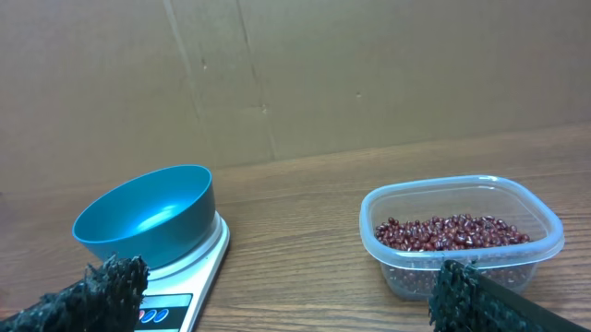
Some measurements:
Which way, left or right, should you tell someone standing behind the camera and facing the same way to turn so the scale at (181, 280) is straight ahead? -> Left.
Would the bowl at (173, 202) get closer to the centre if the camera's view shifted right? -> No.
